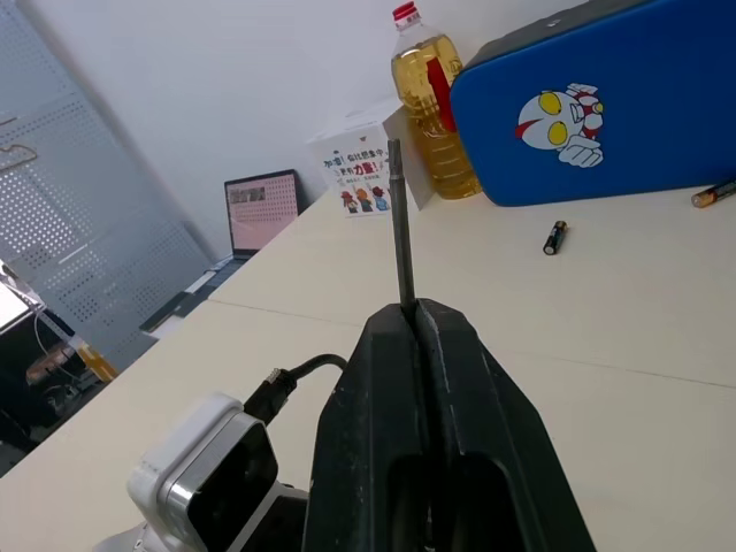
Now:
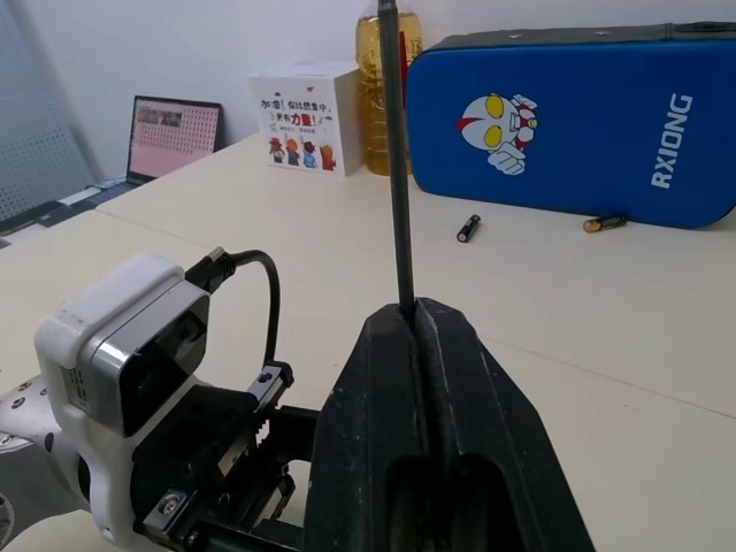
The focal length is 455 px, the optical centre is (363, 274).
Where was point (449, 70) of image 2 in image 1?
[490, 82]
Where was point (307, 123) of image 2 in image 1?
[370, 170]
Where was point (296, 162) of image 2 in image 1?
[369, 209]
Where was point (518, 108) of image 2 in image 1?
[576, 97]
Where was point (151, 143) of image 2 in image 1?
[245, 219]
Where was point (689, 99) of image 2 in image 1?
out of view
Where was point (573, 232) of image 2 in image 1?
[680, 212]
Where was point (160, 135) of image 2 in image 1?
[251, 210]
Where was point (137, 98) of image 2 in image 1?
[226, 184]
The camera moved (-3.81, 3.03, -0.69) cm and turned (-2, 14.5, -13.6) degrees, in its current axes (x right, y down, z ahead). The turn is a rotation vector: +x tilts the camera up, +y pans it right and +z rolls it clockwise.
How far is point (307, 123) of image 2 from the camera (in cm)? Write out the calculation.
Same point in image 1: (370, 170)
Lens distortion: small
Without the rotation = (370, 170) rotated by (2, -14.5, 13.6) degrees = (281, 142)
Parallax in x = 281 - 307 = -26 px
Pixels from centre = 281 - 363 = -82 px
Depth = (focal length * move right - pixels from centre * move ahead) / parallax = (455 * (-3.81) - (-82) * (-0.69)) / (-26) = (-1733.55 - 56.58) / (-26) = -1790.13 / (-26) = 68.9 cm
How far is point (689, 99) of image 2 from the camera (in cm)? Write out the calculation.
Same point in image 1: out of view, so can't triangulate
Estimated depth ≈ 43.2 cm
